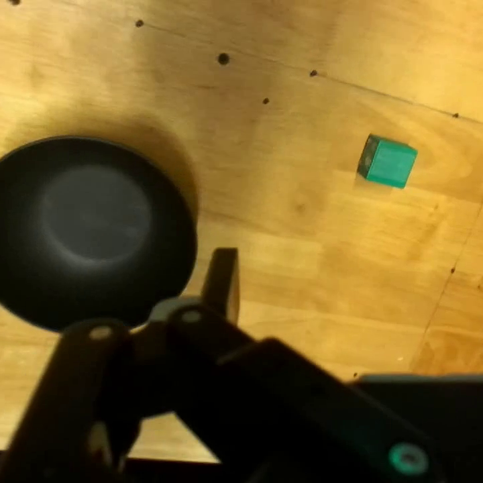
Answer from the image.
From the viewpoint of this photo, the black bowl is 430mm away.
The green cube is roughly 47mm across.
